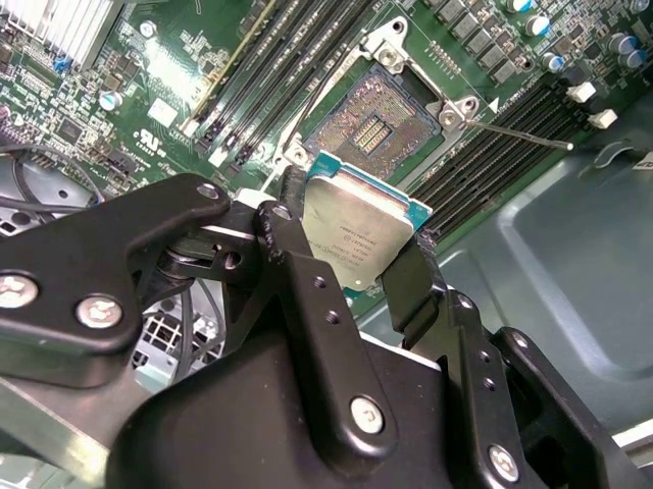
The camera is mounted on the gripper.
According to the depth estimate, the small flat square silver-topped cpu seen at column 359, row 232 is 14.4 centimetres from the camera.
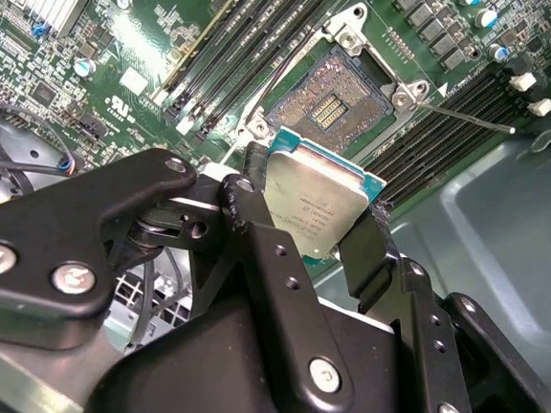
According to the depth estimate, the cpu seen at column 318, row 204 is 14.5 centimetres from the camera.
